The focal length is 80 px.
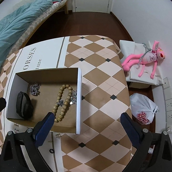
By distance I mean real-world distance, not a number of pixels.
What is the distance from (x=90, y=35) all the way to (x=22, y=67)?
0.983 ft

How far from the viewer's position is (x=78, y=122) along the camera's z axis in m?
0.116

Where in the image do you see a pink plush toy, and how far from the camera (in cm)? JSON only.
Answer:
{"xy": [146, 59], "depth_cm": 49.9}

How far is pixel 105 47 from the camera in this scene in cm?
26.6

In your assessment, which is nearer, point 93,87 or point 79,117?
point 79,117

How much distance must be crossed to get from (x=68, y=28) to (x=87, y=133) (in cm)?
135.1

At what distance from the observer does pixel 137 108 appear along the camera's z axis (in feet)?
1.611

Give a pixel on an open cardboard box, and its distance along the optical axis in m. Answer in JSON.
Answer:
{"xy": [79, 95], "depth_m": 0.131}

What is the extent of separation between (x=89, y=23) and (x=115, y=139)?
1534 mm

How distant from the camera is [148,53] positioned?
18.60 inches

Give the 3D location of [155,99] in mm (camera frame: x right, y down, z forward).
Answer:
(621, 111, 526)

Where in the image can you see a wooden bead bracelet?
(62,100)

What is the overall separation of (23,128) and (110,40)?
1.441 feet

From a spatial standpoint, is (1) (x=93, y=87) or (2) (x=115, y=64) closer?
(1) (x=93, y=87)

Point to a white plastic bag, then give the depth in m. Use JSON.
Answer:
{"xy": [143, 109], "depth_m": 0.454}

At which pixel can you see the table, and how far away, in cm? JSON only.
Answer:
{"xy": [101, 86], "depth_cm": 21.2}

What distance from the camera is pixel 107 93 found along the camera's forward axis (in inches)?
8.03

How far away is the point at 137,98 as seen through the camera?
1.775ft

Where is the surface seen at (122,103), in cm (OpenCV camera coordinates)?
(9.4, 4.5, 19.3)

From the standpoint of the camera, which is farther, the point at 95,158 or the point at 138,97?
the point at 138,97

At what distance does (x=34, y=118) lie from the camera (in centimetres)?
17.7

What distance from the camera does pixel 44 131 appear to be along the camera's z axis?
71 millimetres

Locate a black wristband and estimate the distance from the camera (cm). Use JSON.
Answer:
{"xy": [23, 105], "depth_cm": 15.0}
